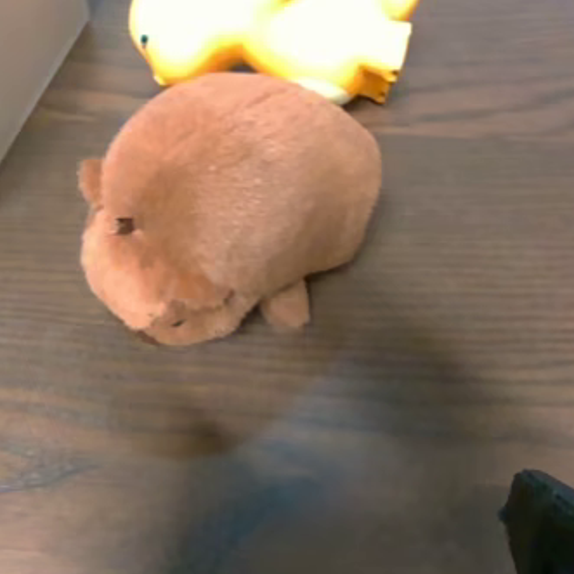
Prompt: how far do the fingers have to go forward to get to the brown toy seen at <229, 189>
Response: The brown toy seen at <229, 189> is 10.1 cm ahead.

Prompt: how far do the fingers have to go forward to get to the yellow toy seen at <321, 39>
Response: The yellow toy seen at <321, 39> is 21.3 cm ahead.

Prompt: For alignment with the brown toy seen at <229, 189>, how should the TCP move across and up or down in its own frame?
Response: To center the brown toy seen at <229, 189> on the tool axis, the gripper moves 0.3 cm left and 3.1 cm up.

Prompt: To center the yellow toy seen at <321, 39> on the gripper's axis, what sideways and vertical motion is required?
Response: In the end effector's frame, pointing the fingers straight at the yellow toy seen at <321, 39> calls for a shift of 3.7 cm right and 7.5 cm up.

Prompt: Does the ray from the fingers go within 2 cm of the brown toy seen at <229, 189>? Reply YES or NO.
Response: NO

